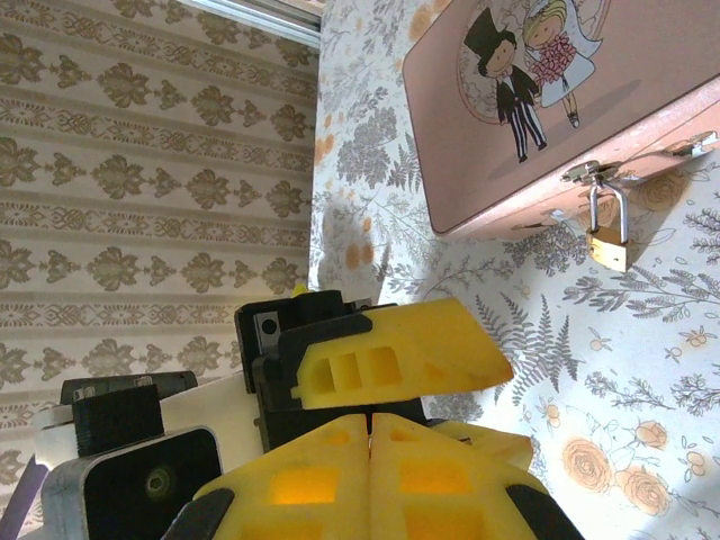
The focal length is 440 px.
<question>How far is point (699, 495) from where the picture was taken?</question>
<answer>The image puts point (699, 495) at a depth of 26.3cm.</answer>
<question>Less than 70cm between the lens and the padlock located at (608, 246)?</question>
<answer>Yes</answer>
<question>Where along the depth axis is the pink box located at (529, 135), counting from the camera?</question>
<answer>Measured from the camera, the pink box located at (529, 135) is 27.7cm away.</answer>
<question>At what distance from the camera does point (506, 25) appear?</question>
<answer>The camera sees point (506, 25) at a depth of 29.5cm.</answer>
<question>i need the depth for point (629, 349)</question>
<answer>Point (629, 349) has a depth from the camera of 30.1cm.</answer>
